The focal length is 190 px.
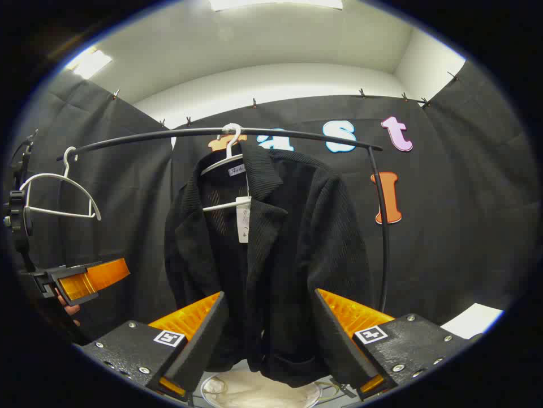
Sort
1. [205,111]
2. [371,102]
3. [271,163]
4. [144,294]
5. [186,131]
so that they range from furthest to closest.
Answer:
[205,111], [371,102], [144,294], [186,131], [271,163]

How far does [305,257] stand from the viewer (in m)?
0.22

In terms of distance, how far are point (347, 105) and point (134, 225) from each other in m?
1.55

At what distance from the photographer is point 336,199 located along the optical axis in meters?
0.22

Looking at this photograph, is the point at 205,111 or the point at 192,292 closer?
the point at 192,292

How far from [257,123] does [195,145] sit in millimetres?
490

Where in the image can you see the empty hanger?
[59, 192]

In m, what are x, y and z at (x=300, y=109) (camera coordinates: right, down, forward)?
(0.196, -0.710, 1.036)

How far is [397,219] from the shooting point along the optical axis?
0.76 metres

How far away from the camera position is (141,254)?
2.642 ft

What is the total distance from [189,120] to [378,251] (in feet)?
5.60

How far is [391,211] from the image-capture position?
0.78 m

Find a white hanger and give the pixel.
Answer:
[225,164]

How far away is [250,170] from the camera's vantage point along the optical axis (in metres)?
0.27

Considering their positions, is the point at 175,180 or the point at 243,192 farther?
the point at 175,180

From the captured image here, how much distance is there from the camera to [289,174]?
0.27 meters

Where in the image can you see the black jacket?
(271, 255)

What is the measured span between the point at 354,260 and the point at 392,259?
777 mm

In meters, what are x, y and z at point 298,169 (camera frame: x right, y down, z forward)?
(0.041, -0.059, 0.265)

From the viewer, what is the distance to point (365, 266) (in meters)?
0.19
